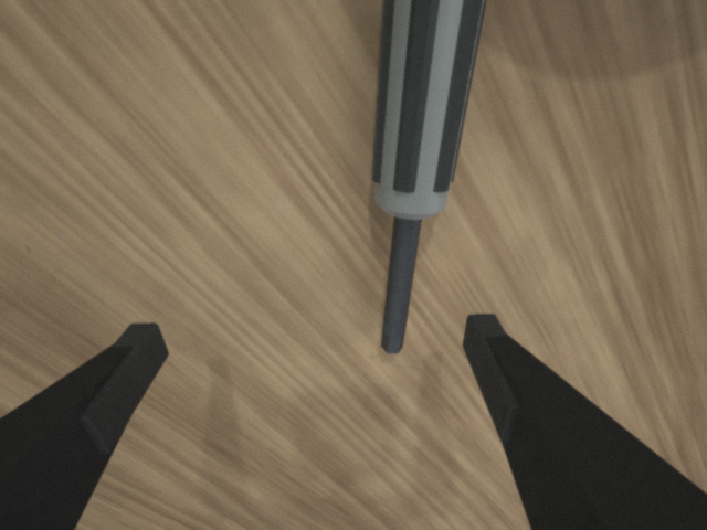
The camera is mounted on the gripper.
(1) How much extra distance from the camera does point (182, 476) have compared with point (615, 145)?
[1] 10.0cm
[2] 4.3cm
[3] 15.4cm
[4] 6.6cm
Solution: 1
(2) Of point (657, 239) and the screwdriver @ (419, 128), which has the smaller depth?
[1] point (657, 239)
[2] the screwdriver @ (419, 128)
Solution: 2
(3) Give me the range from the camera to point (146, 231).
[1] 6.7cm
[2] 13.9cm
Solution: 2
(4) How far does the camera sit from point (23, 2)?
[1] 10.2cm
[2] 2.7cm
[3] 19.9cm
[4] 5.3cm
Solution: 1
